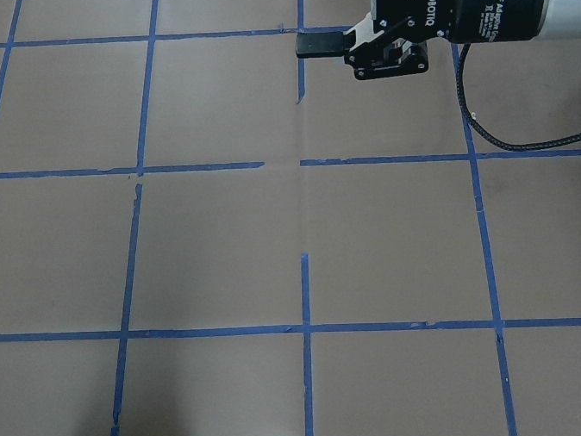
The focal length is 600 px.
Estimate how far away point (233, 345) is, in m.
0.779
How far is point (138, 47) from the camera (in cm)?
98.6
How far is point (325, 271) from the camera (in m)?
0.812
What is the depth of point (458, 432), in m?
0.725
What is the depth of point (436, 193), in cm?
85.8
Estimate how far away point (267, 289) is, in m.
0.808
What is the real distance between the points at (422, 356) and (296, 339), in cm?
16.1
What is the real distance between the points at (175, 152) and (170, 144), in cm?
1.5
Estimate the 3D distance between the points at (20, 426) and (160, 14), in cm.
65.0
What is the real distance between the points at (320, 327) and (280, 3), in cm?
53.5
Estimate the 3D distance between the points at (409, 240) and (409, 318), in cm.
10.6
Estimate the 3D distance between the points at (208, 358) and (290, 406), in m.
0.121
